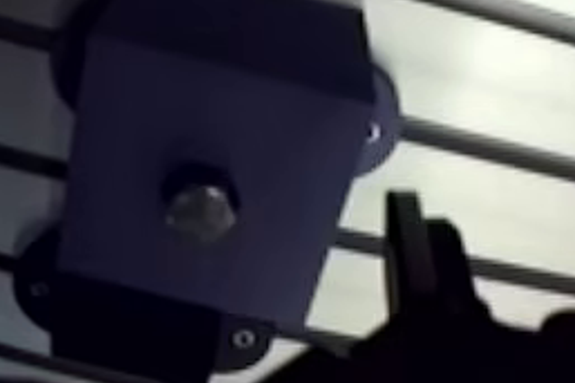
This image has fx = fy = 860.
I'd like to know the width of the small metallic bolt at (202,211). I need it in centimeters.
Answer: 1.7 cm
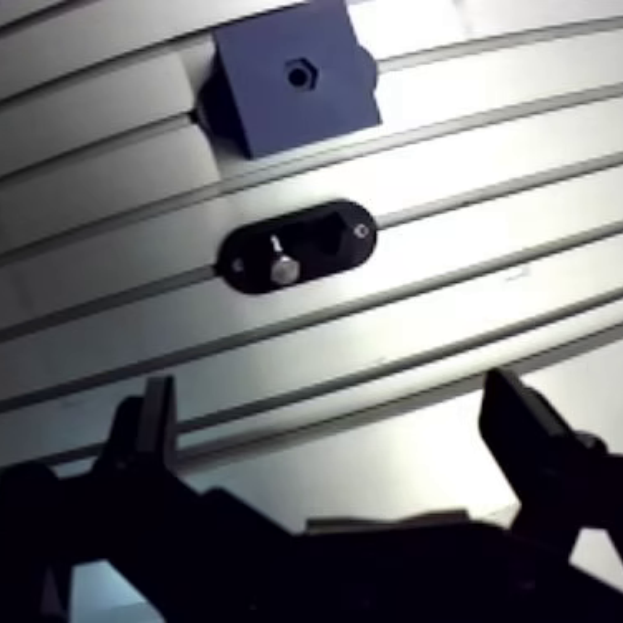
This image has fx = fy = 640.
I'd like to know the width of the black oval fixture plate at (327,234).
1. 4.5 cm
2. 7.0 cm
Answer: 1.
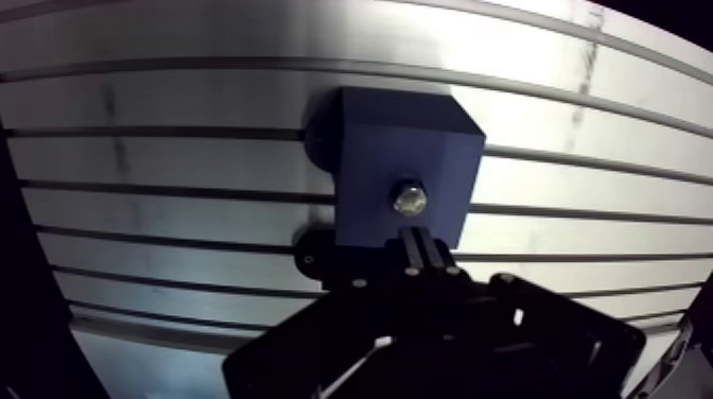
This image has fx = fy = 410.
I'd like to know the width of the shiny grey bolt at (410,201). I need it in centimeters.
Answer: 1.7 cm
